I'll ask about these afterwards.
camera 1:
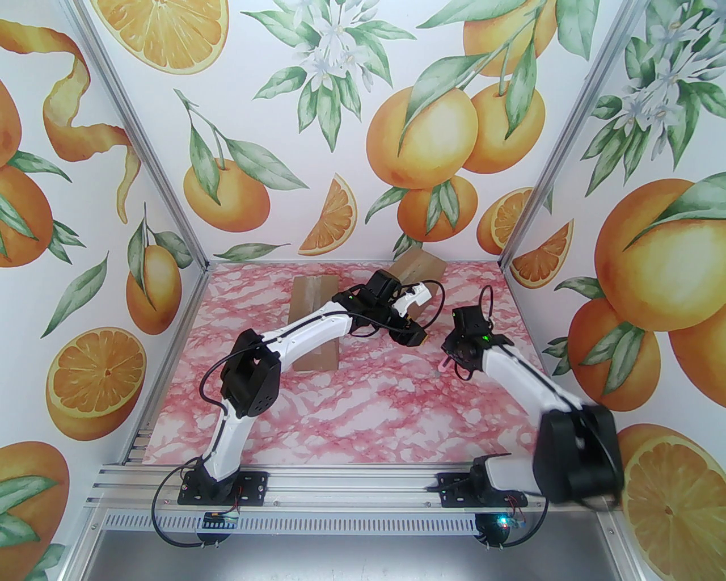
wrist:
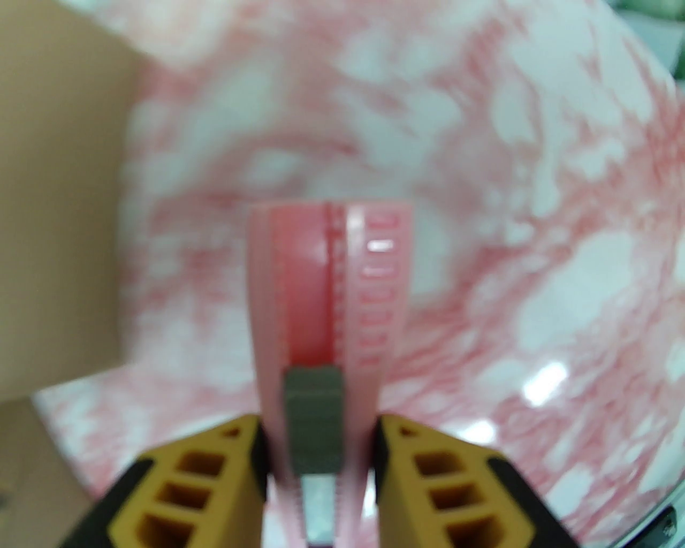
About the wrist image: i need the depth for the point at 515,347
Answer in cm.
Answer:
~14.9 centimeters
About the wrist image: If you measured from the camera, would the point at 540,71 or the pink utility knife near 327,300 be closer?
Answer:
the pink utility knife near 327,300
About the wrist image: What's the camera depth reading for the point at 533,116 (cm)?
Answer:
~14.7 centimeters
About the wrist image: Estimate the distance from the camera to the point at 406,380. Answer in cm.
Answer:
~16.4 centimeters
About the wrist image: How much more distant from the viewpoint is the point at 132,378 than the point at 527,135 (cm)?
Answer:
~6.5 centimeters
